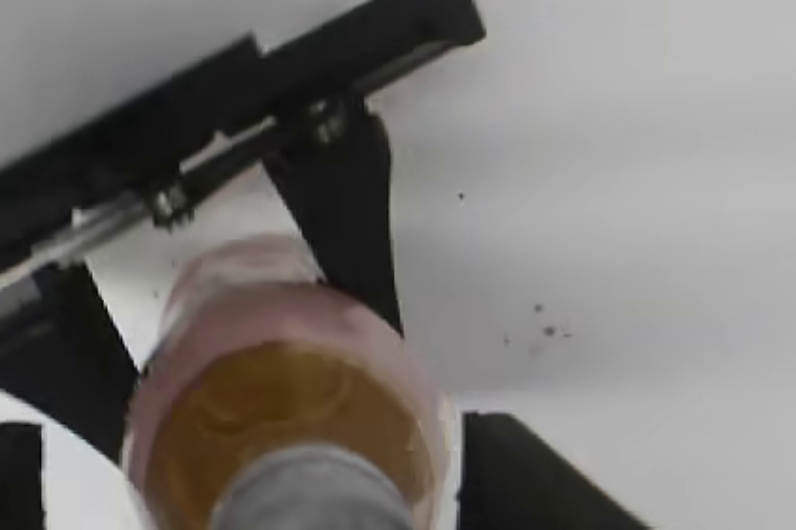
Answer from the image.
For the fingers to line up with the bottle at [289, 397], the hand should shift 0.5 cm to the right.
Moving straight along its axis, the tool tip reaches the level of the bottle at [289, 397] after 2.4 cm.
